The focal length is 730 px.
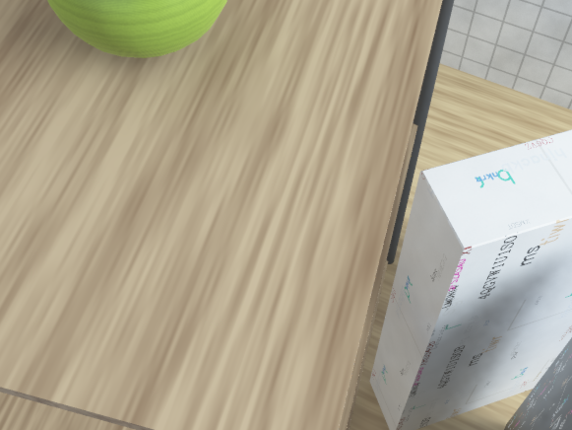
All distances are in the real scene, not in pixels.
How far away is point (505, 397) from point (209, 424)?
0.467m

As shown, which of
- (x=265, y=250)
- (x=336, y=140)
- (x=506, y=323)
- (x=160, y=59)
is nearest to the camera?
(x=265, y=250)

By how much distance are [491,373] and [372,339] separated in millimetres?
132

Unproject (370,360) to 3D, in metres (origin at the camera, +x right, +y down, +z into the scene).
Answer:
(0.074, 0.127, 0.636)

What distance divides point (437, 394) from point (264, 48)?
34.0 cm

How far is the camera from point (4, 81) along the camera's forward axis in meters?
0.283

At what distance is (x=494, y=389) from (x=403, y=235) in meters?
0.184

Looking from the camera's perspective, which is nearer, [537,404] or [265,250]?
[265,250]

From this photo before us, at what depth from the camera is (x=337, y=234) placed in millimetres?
243

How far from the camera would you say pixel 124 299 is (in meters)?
0.230

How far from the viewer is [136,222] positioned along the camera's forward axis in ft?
0.809

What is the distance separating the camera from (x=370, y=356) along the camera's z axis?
25.11 inches

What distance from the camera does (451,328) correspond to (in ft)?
1.427

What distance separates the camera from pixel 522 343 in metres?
0.506

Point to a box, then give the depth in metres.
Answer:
(538, 250), 0.382 metres

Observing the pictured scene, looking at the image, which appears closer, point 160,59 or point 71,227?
point 71,227

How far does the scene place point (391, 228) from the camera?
0.476 metres

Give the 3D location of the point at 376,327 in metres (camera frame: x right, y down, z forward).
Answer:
(0.082, 0.102, 0.653)
